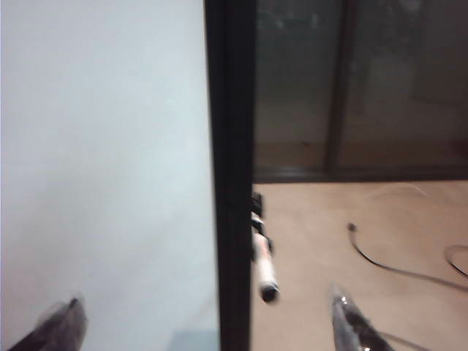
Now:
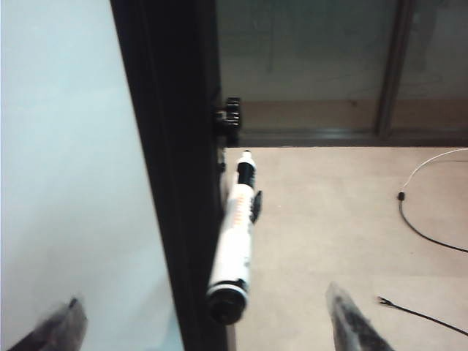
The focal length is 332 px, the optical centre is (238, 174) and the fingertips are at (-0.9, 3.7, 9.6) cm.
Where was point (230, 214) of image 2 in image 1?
[258, 250]
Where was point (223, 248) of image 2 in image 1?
[260, 268]
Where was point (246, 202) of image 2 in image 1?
[264, 244]
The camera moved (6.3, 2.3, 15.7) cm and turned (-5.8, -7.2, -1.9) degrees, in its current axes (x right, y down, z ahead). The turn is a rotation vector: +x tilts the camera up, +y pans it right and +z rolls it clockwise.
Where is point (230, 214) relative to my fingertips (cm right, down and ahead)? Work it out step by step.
Match in image 1: (258, 250)
Lens distortion: small
Corrected for the turn = (258, 250) rotated by (5.8, 7.2, 1.9) degrees = (298, 217)
Shift in x = 298 − 230 = 68 px
Pixels from centre = 298 − 238 = 60 px
Depth = (focal length × move right − pixels from centre × move ahead) / shift = (332 × 6.3 − 60 × 15.7) / 68 = (2091.6 − 942) / 68 = 1149.6 / 68 = 16.9 cm
Right of the camera = (x − centre x) × depth / focal length = (230 − 238) × 16.9 / 332 = -0.4 cm
Down from the camera = (y − centre y) × depth / focal length = (214 − 174) × 16.9 / 332 = 2.0 cm
From the fingertips = (right, down, depth) − fingertips = (-0.4, 2.0, 16.9) − (-0.9, 3.7, 9.6) = (0.5, -1.7, 7.3) cm
Between the fingers? no
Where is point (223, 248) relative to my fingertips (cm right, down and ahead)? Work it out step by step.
Match in image 1: (260, 268)
Lens distortion: small
Corrected for the turn = (260, 268) rotated by (5.8, 7.2, 1.9) degrees = (299, 235)
Shift in x = 299 − 223 = 76 px
Pixels from centre = 299 − 238 = 61 px
Depth = (focal length × move right − pixels from centre × move ahead) / shift = (332 × 6.3 − 61 × 15.7) / 76 = (2091.6 − 957.7) / 76 = 1133.9 / 76 = 14.9 cm
Right of the camera = (x − centre x) × depth / focal length = (223 − 238) × 14.9 / 332 = -0.7 cm
Down from the camera = (y − centre y) × depth / focal length = (248 − 174) × 14.9 / 332 = 3.3 cm
From the fingertips = (right, down, depth) − fingertips = (-0.7, 3.3, 14.9) − (-0.9, 3.7, 9.6) = (0.2, -0.4, 5.3) cm
Between the fingers? no
